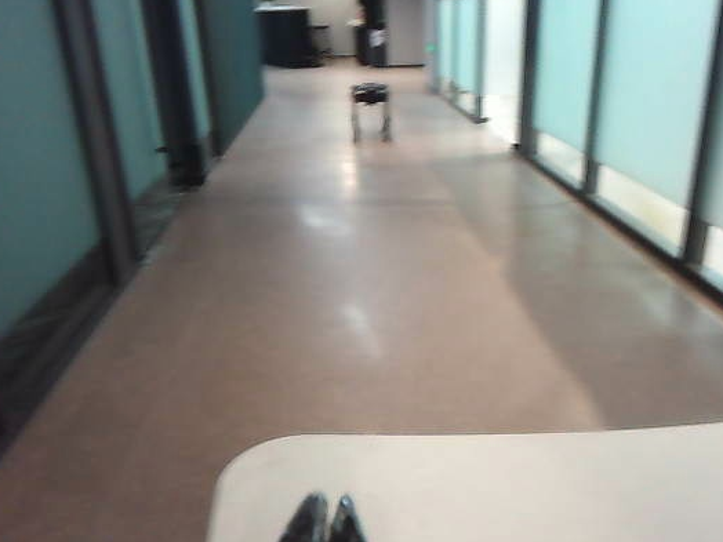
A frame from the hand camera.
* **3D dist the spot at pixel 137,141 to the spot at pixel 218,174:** 1.410 m
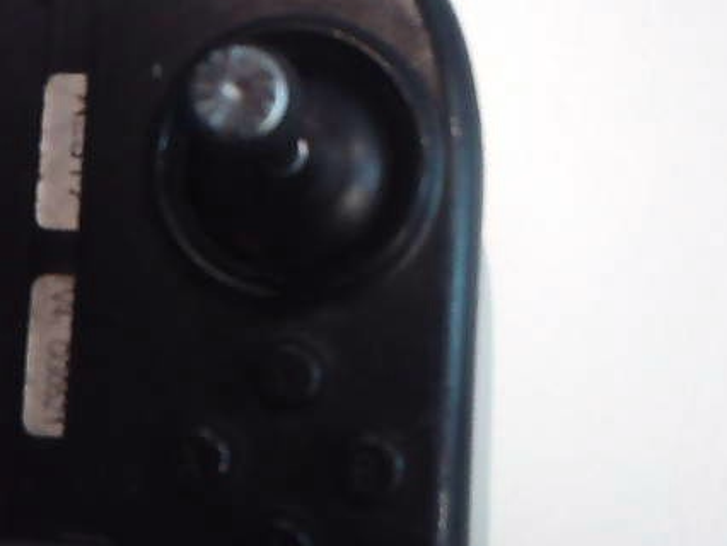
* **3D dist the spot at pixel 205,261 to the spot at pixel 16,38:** 0.043 m
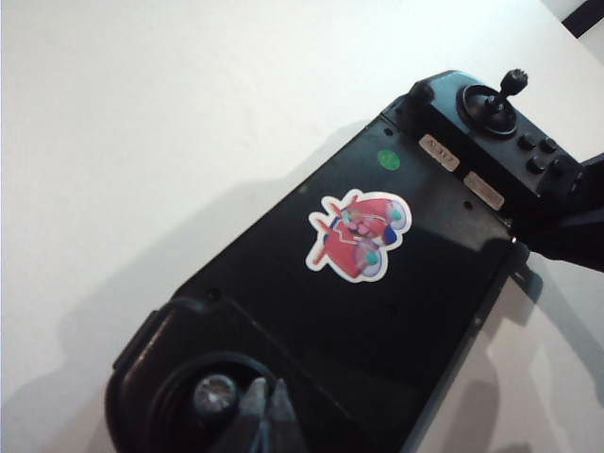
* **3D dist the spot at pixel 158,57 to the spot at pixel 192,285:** 0.111 m
